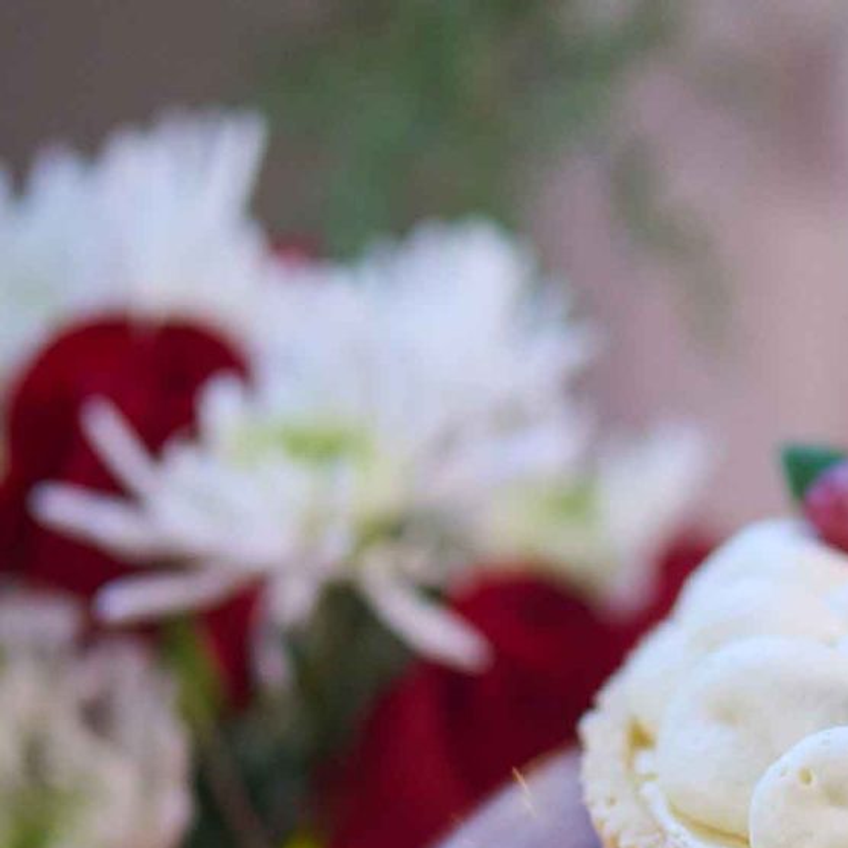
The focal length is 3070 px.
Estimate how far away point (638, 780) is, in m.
0.384
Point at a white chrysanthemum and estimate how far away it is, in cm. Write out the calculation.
Pixel: (350, 443)
Edges: (98, 598), (565, 314)
Apparent size = √((565 − 98)² + (598 − 314)²) = 547 px
Real size ≈ 7.8 cm
Distance = focal length × real size ÷ apparent size = 3070 × 7.8 ÷ 547 = 43.8 cm
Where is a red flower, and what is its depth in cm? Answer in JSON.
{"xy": [468, 732], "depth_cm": 46.8}
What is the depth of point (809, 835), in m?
0.336
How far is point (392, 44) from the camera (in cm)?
54.8
